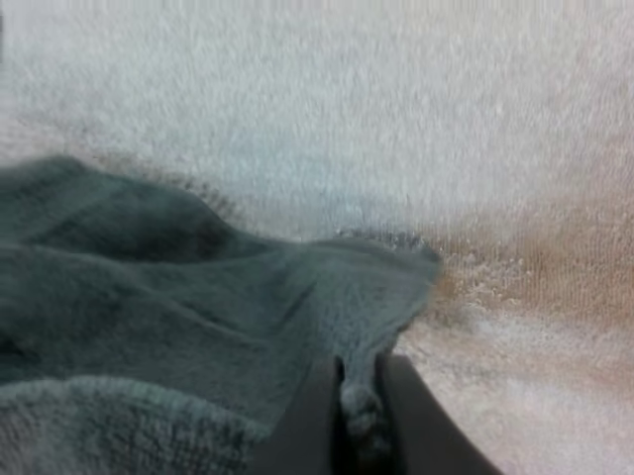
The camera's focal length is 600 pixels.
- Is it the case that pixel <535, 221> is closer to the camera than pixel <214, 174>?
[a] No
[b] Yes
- [b]
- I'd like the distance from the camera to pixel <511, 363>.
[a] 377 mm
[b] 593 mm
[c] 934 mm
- [a]
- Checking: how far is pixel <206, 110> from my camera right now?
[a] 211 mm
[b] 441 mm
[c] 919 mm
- [b]
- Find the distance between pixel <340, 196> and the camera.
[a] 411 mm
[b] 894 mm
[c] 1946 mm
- [a]
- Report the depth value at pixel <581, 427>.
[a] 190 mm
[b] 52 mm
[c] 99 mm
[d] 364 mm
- [d]
